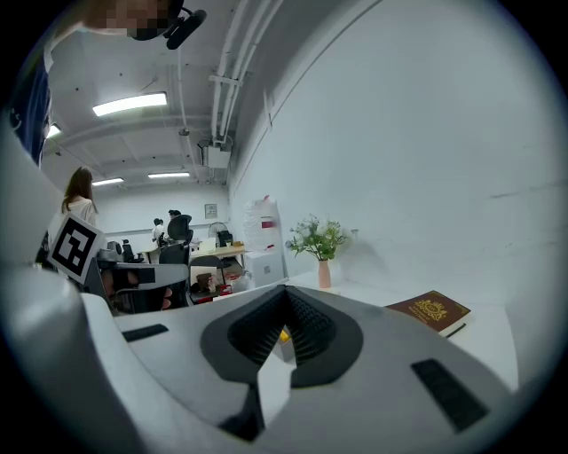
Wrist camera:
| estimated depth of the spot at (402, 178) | 37.4 cm |
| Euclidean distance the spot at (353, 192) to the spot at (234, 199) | 359.2 cm |
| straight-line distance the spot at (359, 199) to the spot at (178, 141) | 431.3 cm |
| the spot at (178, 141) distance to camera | 262.7 cm |
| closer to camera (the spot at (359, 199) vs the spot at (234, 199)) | the spot at (359, 199) |
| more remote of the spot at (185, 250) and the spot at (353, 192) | the spot at (185, 250) |
